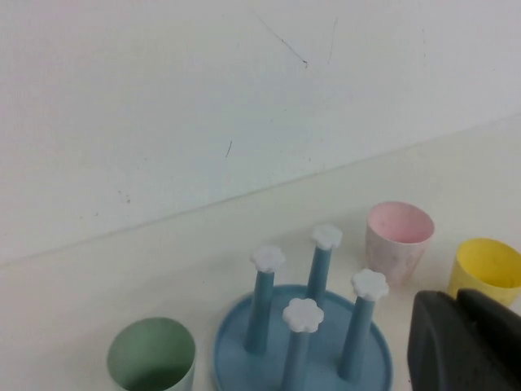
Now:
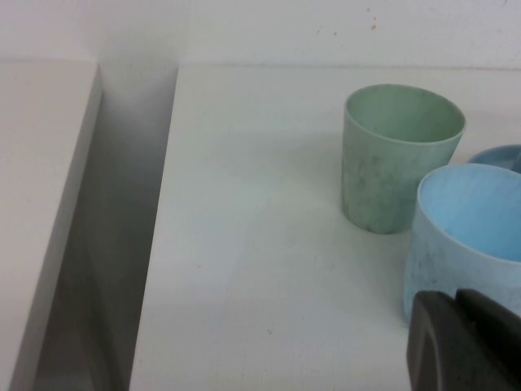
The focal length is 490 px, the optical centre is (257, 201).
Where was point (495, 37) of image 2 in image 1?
[227, 173]
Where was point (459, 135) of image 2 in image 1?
[192, 367]
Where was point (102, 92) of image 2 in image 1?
out of view
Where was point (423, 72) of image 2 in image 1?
[180, 214]
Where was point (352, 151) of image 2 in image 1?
out of view
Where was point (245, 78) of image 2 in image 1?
[20, 271]
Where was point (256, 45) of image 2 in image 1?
[22, 235]
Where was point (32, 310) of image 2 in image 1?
out of view
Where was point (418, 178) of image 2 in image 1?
out of view
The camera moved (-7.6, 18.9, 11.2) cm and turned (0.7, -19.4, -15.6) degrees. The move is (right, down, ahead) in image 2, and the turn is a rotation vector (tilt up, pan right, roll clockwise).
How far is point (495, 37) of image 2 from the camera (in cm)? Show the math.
Match in image 1: (227, 173)
Lens distortion: small
Corrected for the turn = (227, 173) rotated by (-0.7, 19.4, 15.6) degrees = (403, 194)
Parallax in y = 194 - 37 = 157 px
Pixels from centre = 194 - 201 = -7 px
Depth = (focal length * move down - pixels from centre * move ahead) / parallax = (490 * 18.9 - (-7) * 11.2) / 157 = (9261 - (-78.4)) / 157 = 9339.4 / 157 = 59.5 cm
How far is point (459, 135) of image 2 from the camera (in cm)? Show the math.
Match in image 1: (192, 367)
Lens distortion: small
Corrected for the turn = (192, 367) rotated by (-0.7, 19.4, 15.6) degrees = (314, 372)
Parallax in y = 372 - 135 = 237 px
Pixels from centre = 372 - 201 = 171 px
Depth = (focal length * move down - pixels from centre * move ahead) / parallax = (490 * 18.9 - 171 * 11.2) / 237 = (9261 - 1915.2) / 237 = 7345.8 / 237 = 31.0 cm
